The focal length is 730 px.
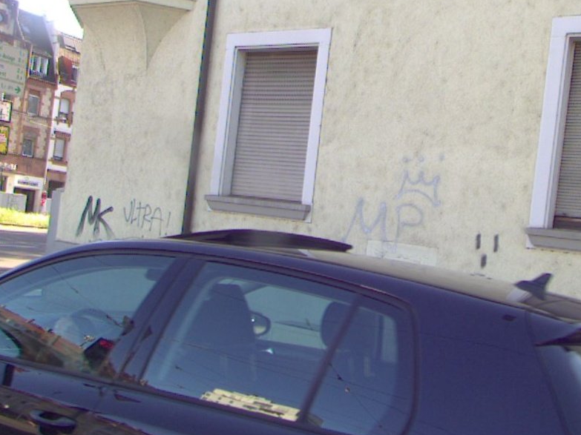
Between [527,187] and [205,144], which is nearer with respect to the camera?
[527,187]

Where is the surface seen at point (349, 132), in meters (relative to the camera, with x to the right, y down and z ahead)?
(0.65, -0.89, 7.95)

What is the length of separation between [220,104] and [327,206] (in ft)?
6.71

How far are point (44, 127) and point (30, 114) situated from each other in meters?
1.69

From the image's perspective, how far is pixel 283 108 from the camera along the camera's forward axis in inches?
343

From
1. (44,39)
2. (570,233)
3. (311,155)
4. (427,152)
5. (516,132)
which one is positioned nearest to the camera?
(570,233)

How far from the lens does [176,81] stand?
9541 mm

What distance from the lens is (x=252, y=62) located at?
29.7ft

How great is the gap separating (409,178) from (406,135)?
1.43ft

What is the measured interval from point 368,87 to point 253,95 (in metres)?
1.71

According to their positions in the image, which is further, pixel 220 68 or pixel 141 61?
pixel 141 61

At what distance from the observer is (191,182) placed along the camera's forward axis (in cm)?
909

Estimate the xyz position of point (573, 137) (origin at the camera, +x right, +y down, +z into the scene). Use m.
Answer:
(2.65, -0.72, 6.66)

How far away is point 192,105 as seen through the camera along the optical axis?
30.7ft

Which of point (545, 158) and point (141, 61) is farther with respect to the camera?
point (141, 61)

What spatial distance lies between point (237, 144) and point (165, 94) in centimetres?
131

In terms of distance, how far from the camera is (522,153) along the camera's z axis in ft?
22.2

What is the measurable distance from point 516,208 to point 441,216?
0.77m

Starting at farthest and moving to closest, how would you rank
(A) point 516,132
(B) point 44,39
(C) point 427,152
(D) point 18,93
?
(B) point 44,39, (D) point 18,93, (C) point 427,152, (A) point 516,132

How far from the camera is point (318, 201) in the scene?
811 centimetres

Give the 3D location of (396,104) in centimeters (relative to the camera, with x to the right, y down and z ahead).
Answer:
(112, -113, 762)

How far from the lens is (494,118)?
6.96 metres

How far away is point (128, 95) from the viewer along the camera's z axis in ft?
33.0
